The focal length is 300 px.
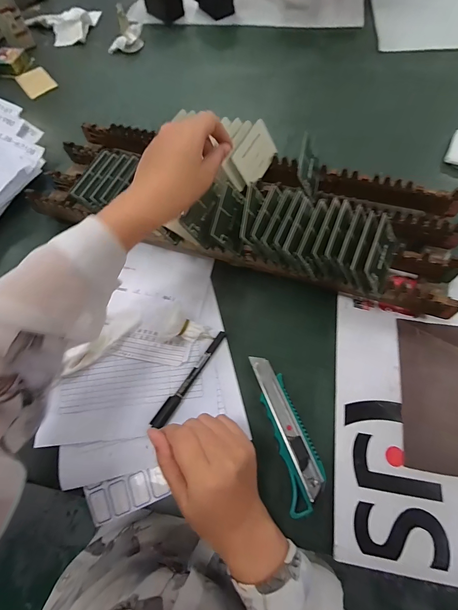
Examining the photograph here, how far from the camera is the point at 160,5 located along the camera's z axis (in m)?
0.65

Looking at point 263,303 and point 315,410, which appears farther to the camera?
point 263,303

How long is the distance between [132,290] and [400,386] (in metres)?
0.35

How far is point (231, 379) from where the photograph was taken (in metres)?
0.36

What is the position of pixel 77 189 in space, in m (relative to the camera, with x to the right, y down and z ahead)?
(-0.192, -0.147, 0.387)

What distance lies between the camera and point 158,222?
28.4 cm

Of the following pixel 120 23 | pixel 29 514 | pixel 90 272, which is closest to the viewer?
pixel 90 272

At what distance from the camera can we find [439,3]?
647mm

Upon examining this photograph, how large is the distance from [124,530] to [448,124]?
795mm

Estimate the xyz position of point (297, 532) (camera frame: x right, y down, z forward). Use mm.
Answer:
(67, 221, 297)

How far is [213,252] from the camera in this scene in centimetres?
39.7

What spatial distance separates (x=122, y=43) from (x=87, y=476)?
812 millimetres

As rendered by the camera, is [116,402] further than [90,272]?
Yes

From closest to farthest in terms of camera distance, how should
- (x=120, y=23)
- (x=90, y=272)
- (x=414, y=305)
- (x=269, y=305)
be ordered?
(x=90, y=272)
(x=414, y=305)
(x=269, y=305)
(x=120, y=23)

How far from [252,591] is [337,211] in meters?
0.37

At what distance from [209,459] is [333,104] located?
598mm

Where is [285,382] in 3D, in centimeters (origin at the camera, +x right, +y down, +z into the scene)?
(6.8, 9.3, 36.6)

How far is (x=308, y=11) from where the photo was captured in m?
0.66

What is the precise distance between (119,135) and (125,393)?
1.348 feet

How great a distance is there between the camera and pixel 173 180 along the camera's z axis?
277mm

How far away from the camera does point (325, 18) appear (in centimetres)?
64.2

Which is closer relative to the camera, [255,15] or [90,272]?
[90,272]

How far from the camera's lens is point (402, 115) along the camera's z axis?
0.52 meters
